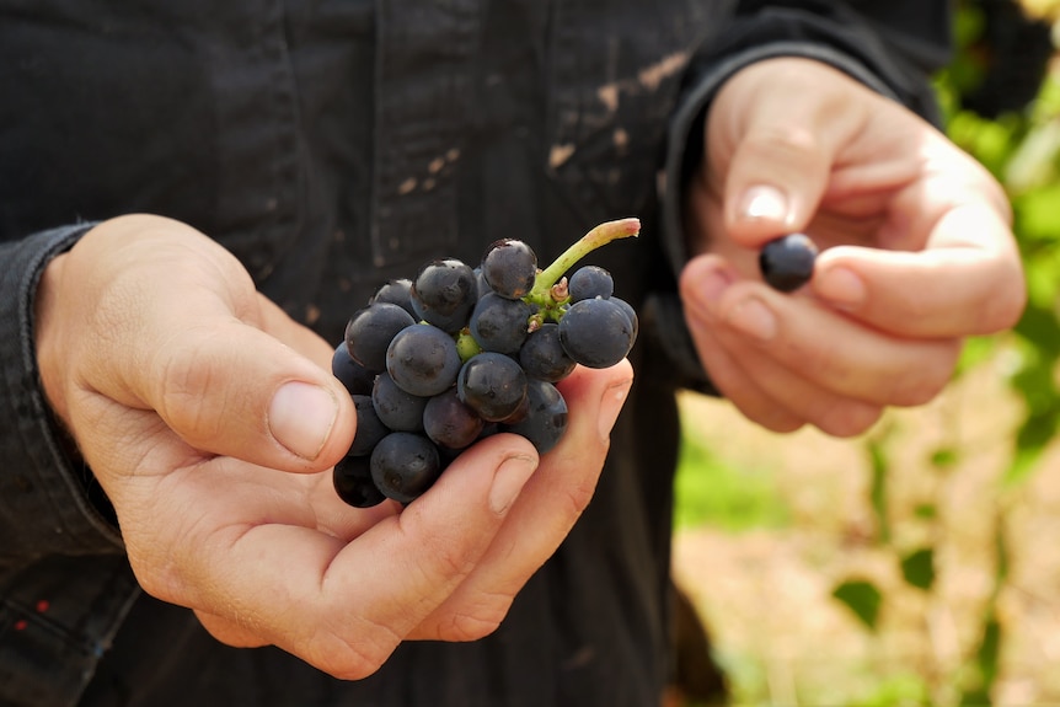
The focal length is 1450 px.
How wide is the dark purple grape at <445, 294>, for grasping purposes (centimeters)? about 1.5 cm
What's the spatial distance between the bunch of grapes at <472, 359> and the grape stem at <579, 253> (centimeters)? about 3.1 cm
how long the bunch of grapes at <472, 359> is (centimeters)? about 8.1 cm
